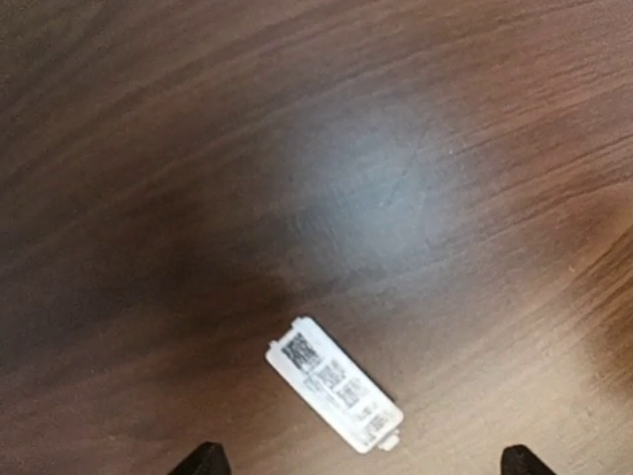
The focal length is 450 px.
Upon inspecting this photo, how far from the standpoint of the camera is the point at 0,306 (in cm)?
17.7

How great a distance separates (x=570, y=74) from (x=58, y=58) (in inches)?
9.61

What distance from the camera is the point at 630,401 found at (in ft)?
0.562

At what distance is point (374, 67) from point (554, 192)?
0.095 m

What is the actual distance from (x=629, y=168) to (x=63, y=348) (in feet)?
0.896

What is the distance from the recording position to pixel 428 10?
182 millimetres

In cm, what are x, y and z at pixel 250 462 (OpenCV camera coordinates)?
(-2.9, 9.4, 17.3)

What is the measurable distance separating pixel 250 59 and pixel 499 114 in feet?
0.360

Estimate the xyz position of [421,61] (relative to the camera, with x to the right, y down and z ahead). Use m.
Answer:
(0.044, -0.076, 0.180)

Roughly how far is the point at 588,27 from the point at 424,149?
114mm

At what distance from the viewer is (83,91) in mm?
182

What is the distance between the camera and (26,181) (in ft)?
0.590

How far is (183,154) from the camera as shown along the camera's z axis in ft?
0.588

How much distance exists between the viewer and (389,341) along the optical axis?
0.175 meters

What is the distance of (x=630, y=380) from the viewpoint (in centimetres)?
17.2

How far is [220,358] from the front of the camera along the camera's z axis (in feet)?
0.574

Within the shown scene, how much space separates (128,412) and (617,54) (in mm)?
287

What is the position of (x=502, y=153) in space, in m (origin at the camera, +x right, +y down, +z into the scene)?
(0.078, -0.036, 0.178)
